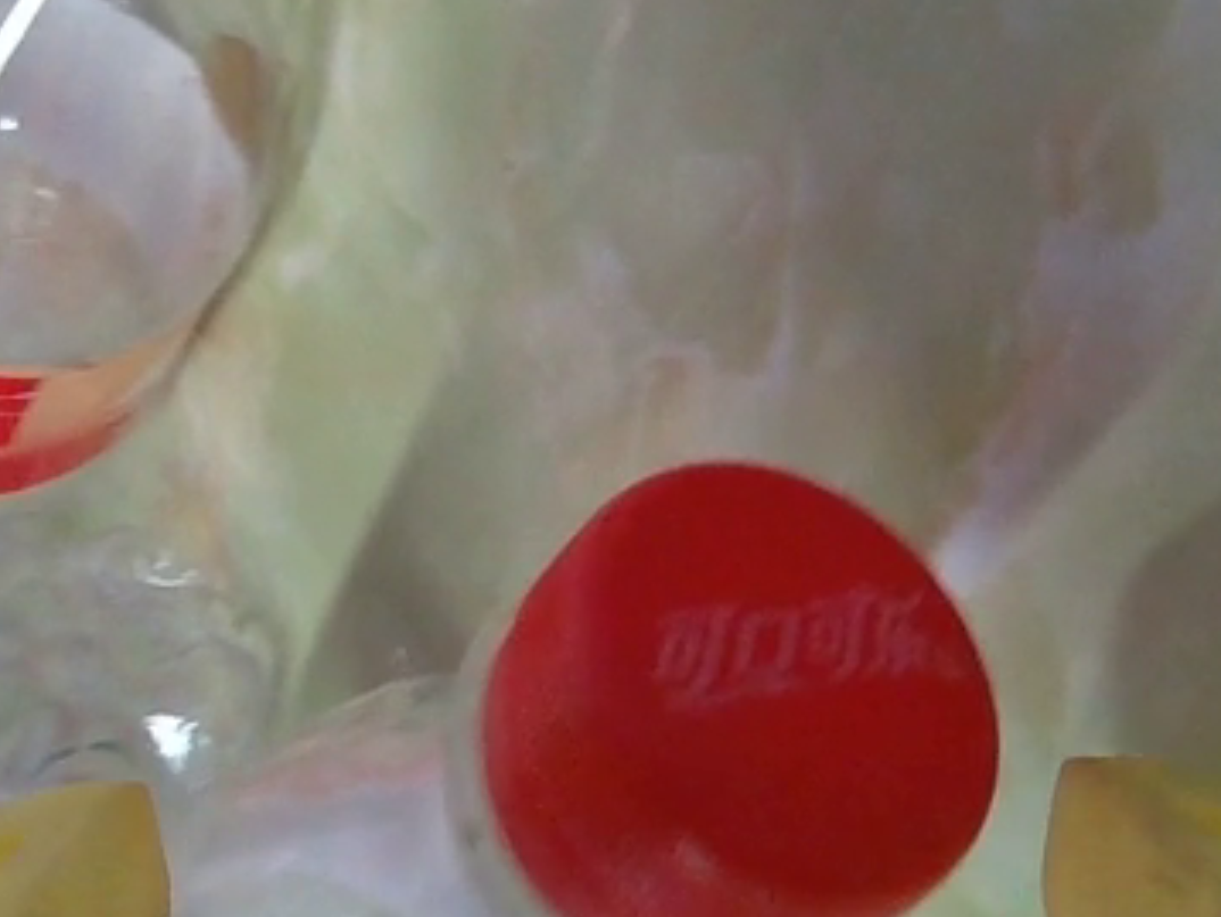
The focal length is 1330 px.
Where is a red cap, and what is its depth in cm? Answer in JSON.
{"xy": [741, 700], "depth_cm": 7.2}
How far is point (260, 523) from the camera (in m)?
0.209
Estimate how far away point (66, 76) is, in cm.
14.0
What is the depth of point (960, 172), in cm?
10.1
